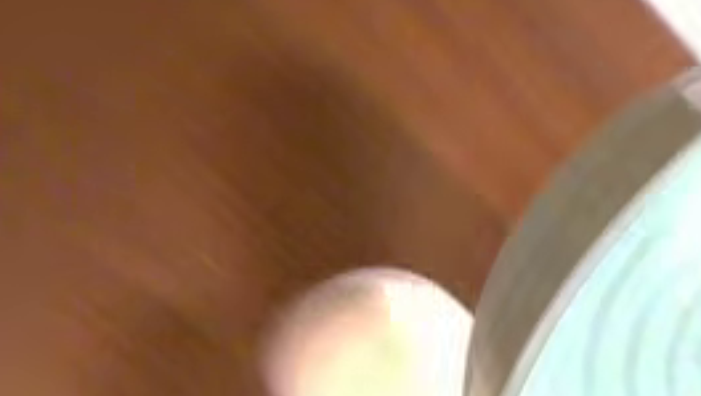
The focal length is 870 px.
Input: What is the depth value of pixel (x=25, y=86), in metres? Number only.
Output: 0.365
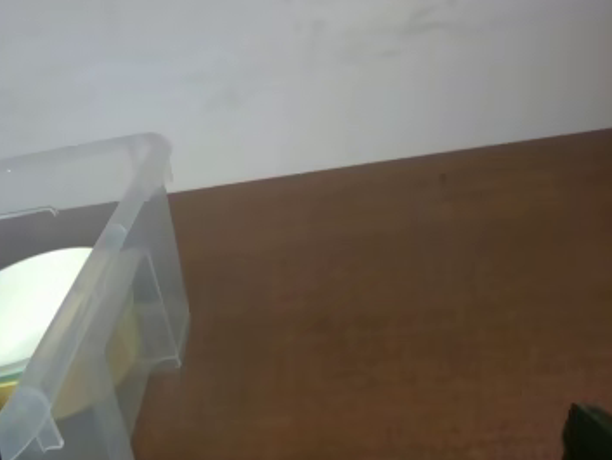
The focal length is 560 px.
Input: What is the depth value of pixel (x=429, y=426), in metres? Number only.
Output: 0.308
